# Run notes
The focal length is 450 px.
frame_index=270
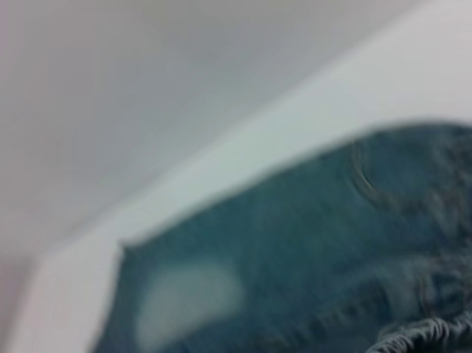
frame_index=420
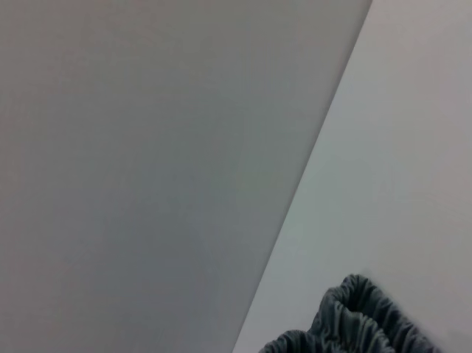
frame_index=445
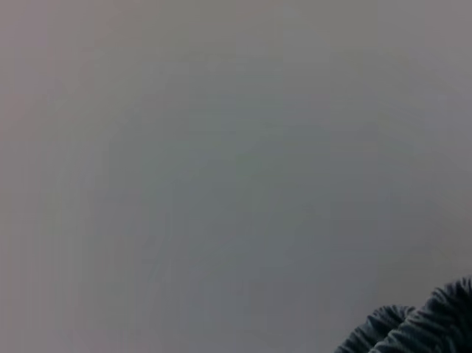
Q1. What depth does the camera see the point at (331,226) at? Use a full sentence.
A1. The point at (331,226) appears at a camera distance of 268 mm.

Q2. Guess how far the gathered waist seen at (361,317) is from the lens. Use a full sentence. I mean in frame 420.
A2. From where the picture was taken, the gathered waist seen at (361,317) is about 220 mm away.

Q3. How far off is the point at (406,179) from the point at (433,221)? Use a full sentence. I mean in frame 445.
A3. The real-world distance between the point at (433,221) and the point at (406,179) is approximately 33 mm.

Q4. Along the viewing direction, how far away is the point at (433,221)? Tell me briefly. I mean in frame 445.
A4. The point at (433,221) sits 264 mm from the camera.

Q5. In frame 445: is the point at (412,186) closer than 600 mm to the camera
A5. yes

